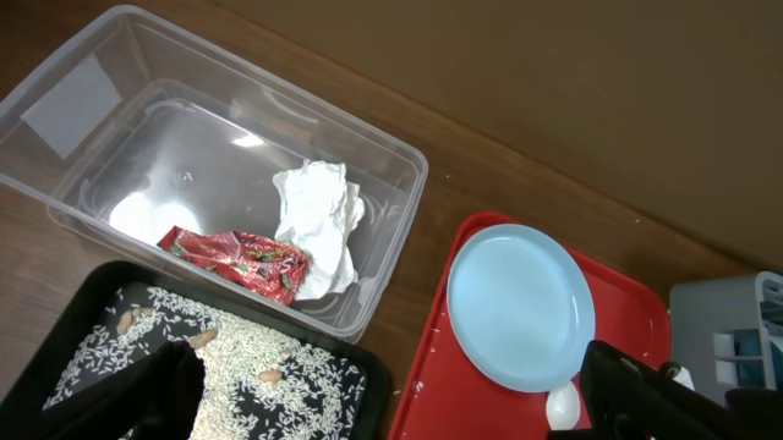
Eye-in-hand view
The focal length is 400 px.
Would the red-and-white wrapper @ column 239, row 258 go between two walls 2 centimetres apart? No.
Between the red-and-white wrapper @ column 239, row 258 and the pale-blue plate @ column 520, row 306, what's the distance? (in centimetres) Around 31.3 centimetres.
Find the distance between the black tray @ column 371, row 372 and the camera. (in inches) Around 15.3 inches.
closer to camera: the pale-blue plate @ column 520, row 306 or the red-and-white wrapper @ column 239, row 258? The red-and-white wrapper.
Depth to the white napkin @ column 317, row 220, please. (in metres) Around 0.390 metres.
